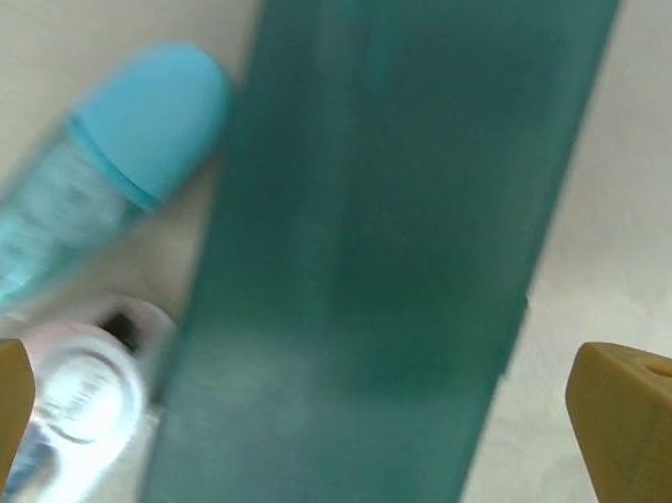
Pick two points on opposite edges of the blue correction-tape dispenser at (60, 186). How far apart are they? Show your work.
Actual size ≈ 2.6 cm
Opposite edges: (31, 157), (113, 239)
Apparent size = √((113 − 31)² + (239 − 157)²) = 116 px
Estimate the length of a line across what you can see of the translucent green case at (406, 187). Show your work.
Actual size ≈ 6.7 cm
Opposite edges: (232, 138), (546, 228)
Apparent size = √((546 − 232)² + (228 − 138)²) = 327 px
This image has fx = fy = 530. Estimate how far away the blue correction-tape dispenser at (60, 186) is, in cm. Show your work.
Depth = focal length × actual size / apparent size = 530 × 2.6 / 116 = 11.9 cm
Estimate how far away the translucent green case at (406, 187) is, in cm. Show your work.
Depth = focal length × actual size / apparent size = 530 × 6.7 / 327 = 10.9 cm
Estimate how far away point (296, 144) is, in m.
0.109
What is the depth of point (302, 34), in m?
0.107
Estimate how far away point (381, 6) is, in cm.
10.5
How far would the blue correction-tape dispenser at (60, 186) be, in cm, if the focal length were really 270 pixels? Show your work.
Depth = focal length × actual size / apparent size = 270 × 2.6 / 116 = 6.1 cm
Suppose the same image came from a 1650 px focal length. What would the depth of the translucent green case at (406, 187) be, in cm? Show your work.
Depth = focal length × actual size / apparent size = 1650 × 6.7 / 327 = 33.8 cm
